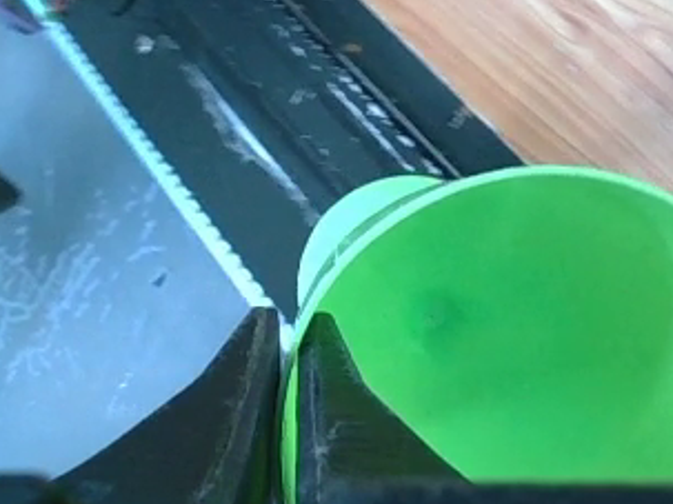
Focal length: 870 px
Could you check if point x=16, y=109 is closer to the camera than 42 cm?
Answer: no
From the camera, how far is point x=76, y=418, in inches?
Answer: Looks like 21.9 in.
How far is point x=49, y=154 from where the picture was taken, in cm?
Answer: About 57.2 cm.
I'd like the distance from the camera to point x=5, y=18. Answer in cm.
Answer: Point x=5, y=18 sits about 60.0 cm away.
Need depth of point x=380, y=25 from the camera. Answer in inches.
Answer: 17.0 in, roughly.
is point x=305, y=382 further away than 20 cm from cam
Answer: no
